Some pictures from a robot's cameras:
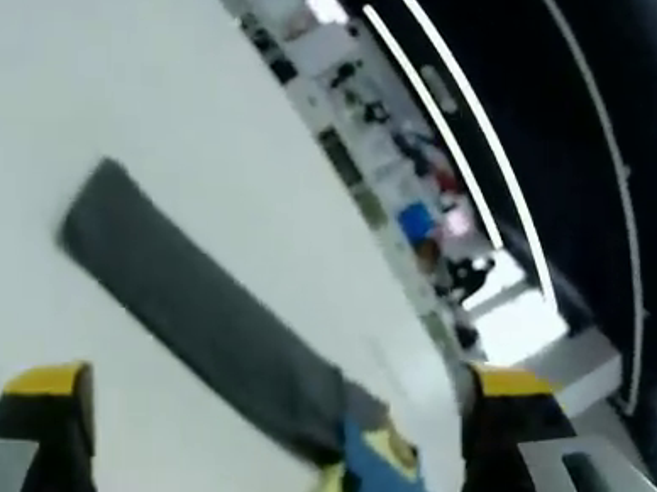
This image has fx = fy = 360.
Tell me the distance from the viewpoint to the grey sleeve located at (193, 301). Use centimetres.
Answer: roughly 23.5cm
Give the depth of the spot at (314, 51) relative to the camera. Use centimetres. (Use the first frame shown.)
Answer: roughly 215.5cm
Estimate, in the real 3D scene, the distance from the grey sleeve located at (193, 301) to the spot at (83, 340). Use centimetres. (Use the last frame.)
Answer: roughly 9.7cm
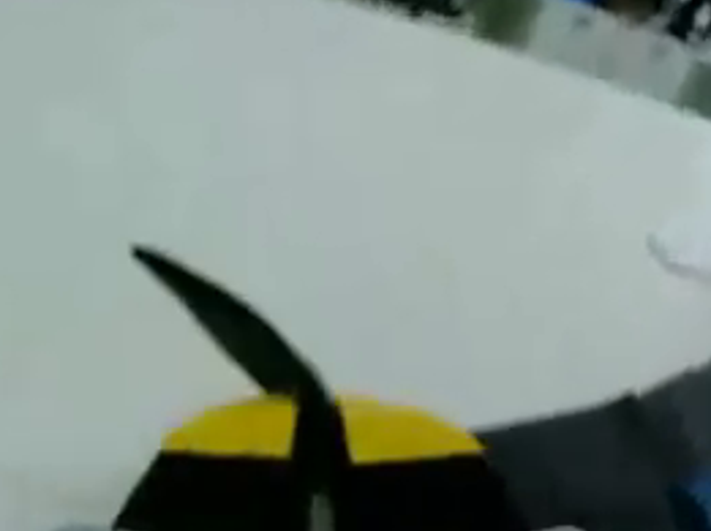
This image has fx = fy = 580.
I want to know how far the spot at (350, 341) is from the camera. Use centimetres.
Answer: roughly 31.2cm
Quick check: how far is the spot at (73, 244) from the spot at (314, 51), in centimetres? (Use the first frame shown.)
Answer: roughly 237.9cm
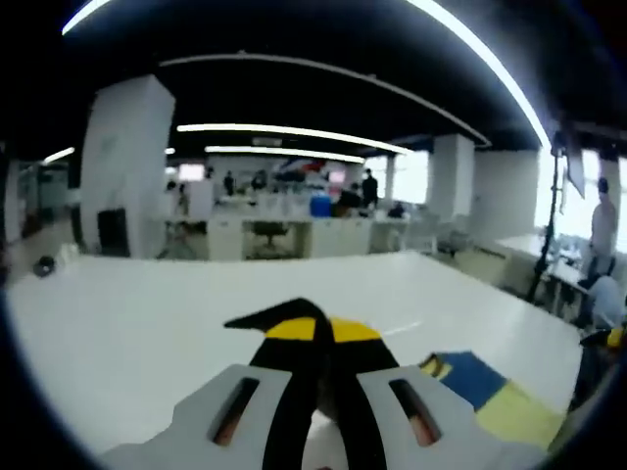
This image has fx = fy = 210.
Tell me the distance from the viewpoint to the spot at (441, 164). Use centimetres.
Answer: roughly 391.7cm
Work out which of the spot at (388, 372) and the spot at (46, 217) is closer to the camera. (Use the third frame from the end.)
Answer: the spot at (46, 217)
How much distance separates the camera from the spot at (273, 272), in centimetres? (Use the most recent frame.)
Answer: roughly 83.2cm
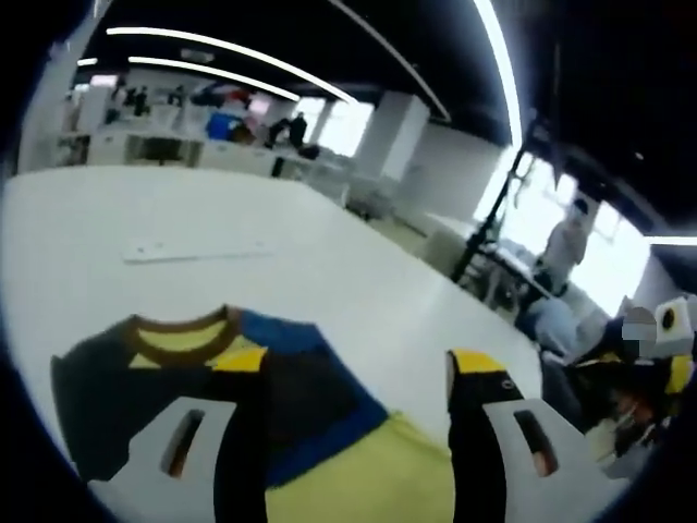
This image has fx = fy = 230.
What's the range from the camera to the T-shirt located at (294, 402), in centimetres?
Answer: roughly 17.4cm
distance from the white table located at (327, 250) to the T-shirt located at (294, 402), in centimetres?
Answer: roughly 37.6cm
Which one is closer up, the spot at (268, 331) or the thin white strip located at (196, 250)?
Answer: the spot at (268, 331)
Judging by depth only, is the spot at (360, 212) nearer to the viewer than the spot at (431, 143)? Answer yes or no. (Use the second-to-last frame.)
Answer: yes
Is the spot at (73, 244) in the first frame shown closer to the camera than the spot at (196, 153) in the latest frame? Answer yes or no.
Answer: yes
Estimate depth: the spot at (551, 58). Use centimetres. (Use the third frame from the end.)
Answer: roughly 221.3cm
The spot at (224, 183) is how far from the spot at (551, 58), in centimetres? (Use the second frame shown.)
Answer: roughly 218.4cm
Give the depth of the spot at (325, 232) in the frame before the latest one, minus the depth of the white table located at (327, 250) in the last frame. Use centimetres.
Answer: 192.1cm
